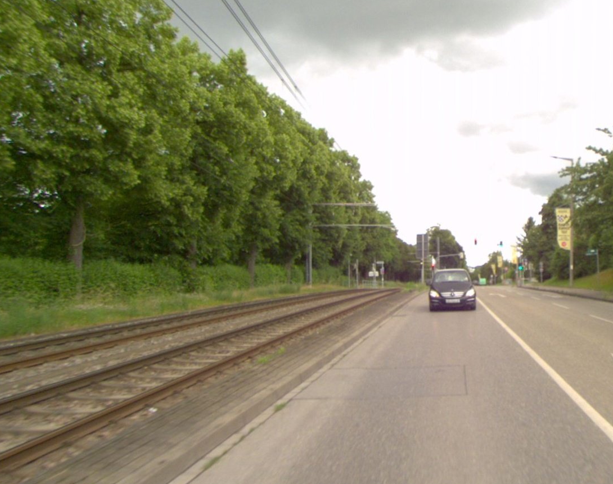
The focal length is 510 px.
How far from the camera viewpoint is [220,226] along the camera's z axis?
31.9 metres

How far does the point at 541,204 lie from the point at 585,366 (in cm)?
6403

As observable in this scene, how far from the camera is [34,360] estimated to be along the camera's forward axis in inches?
479

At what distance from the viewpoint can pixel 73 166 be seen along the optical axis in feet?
62.7

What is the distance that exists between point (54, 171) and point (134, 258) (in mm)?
7953

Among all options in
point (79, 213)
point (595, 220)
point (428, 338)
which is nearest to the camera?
point (428, 338)

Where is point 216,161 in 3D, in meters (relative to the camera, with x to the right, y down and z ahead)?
(-4.05, -4.07, 28.90)

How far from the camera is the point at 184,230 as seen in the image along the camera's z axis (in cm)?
2674

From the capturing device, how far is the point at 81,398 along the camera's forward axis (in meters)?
8.15

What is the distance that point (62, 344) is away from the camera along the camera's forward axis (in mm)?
13404

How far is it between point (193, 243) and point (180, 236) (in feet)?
4.51

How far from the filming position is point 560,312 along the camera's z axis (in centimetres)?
1598

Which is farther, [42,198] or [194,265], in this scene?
[194,265]

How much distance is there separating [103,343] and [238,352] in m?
4.33

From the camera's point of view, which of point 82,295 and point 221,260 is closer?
point 82,295

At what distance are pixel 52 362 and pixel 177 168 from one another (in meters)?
16.2

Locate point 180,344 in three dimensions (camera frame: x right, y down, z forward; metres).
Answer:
(-2.66, 2.42, 12.95)

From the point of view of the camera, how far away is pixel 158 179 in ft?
71.7

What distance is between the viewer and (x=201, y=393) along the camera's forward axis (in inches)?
306

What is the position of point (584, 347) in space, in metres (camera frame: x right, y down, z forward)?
(5.35, 2.04, 8.80)

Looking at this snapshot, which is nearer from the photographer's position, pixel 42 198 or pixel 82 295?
pixel 82 295

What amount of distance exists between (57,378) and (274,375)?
4.03m

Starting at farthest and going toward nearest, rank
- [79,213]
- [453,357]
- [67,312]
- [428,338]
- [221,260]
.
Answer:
[221,260]
[79,213]
[67,312]
[428,338]
[453,357]
